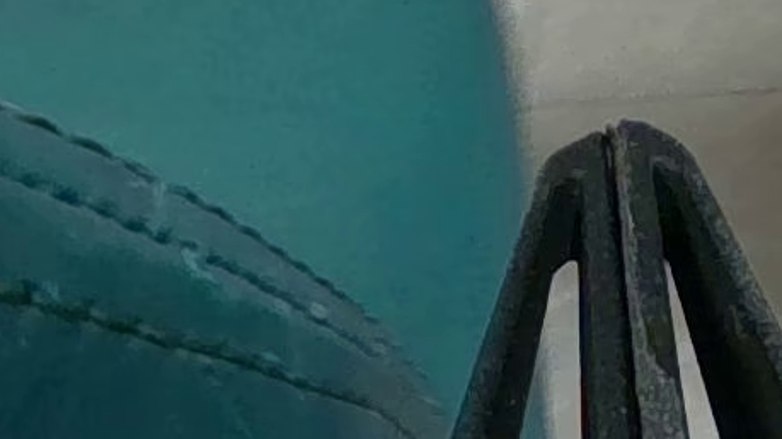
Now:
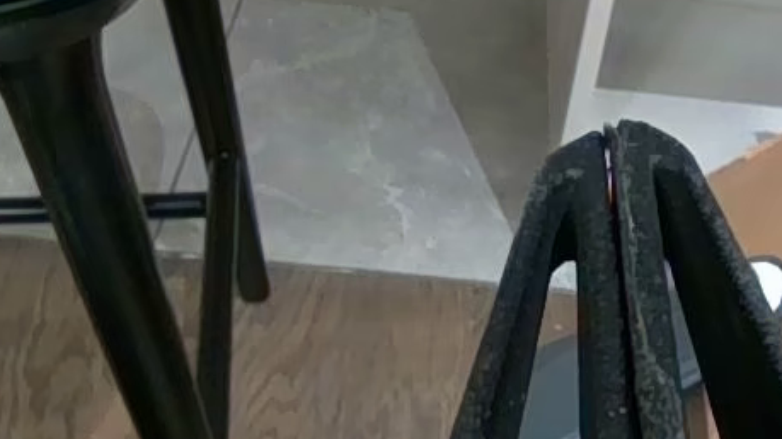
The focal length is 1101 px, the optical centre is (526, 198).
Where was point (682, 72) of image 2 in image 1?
out of view
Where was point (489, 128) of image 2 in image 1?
out of view
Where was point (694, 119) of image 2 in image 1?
out of view
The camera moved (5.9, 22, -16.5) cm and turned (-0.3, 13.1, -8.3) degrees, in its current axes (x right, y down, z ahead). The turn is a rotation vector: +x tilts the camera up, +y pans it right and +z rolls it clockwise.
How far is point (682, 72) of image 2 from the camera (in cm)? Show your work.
Same point in image 1: out of view, so can't triangulate
Estimated depth ≈ 117.3 cm
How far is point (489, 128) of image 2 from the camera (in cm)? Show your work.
Same point in image 1: out of view, so can't triangulate
Estimated depth ≈ 120.8 cm
